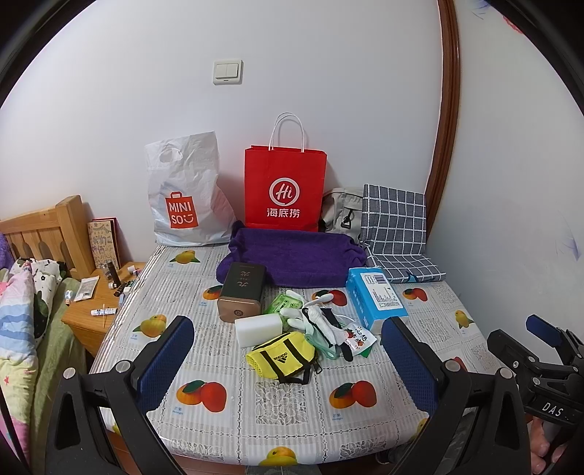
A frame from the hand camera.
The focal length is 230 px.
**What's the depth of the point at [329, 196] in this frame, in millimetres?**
694

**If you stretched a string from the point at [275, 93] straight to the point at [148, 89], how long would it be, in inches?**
17.1

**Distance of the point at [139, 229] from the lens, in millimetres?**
753

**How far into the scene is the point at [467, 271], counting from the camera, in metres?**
0.614

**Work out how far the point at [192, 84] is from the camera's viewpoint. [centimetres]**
51.0

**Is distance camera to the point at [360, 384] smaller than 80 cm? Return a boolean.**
True

